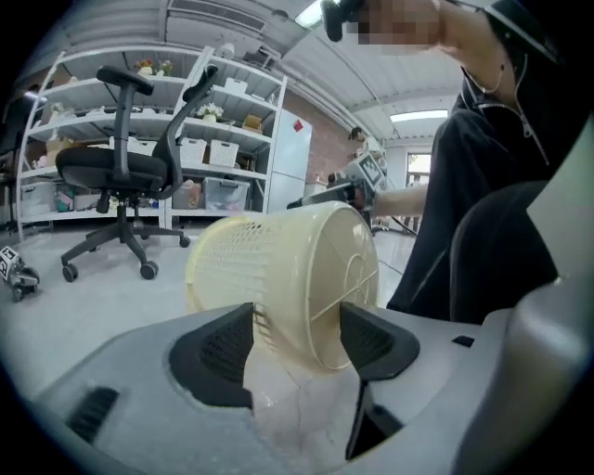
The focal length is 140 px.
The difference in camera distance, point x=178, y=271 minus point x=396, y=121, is -211 centimetres.
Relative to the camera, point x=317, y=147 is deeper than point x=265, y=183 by 118 centimetres.
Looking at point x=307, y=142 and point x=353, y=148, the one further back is point x=353, y=148.
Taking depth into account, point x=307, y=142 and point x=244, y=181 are 103 centimetres apart.
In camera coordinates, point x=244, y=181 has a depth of 180 centimetres.
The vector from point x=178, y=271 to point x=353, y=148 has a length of 440 centimetres.
